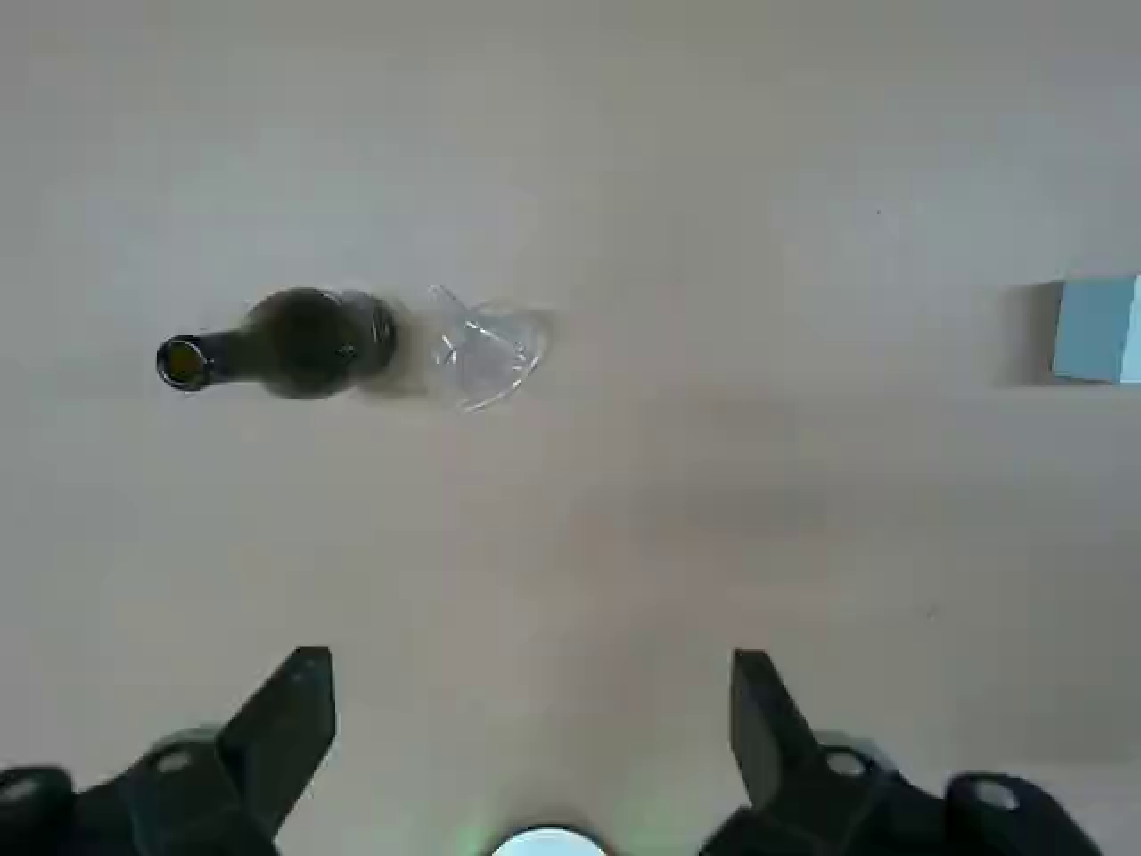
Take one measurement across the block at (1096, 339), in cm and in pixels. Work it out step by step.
True size ≈ 8.9 cm
Endpoints: (1096, 280), (1096, 380)
Size in the image = 380 - 280 = 100 px
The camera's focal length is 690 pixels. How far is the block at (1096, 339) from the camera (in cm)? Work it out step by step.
Distance = focal length × true size / size in the image = 690 × 8.9 / 100 = 61.4 cm
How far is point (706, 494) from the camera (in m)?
0.678
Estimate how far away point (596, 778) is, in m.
0.730
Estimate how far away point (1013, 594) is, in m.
0.702
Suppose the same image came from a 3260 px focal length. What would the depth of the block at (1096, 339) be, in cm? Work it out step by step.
Distance = focal length × true size / size in the image = 3260 × 8.9 / 100 = 290.1 cm
